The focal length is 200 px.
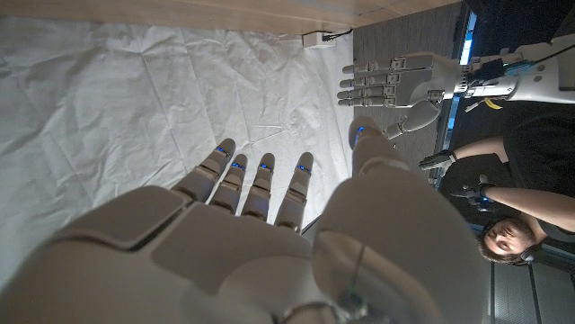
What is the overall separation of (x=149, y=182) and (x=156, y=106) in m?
0.179

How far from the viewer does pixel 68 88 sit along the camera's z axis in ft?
1.251

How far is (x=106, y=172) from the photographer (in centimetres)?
44.9

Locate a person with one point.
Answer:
[517,211]

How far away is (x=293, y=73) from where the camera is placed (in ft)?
2.631

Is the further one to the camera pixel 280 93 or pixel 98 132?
pixel 280 93

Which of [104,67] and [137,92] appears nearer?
[104,67]

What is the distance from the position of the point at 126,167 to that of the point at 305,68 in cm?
71.1

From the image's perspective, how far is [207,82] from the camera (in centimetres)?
57.8

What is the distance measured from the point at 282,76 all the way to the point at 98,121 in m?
0.567

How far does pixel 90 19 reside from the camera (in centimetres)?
38.4

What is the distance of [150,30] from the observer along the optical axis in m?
0.465

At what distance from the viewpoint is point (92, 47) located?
400 millimetres

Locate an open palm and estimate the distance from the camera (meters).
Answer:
(411, 84), 0.366 meters

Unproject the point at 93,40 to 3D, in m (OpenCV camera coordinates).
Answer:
(-0.381, -0.233, 0.400)

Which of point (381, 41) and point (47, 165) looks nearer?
point (47, 165)

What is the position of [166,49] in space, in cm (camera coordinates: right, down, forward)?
(-29.1, -26.8, 49.6)

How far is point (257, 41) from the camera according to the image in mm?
672

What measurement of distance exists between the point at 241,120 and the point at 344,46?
0.714 meters
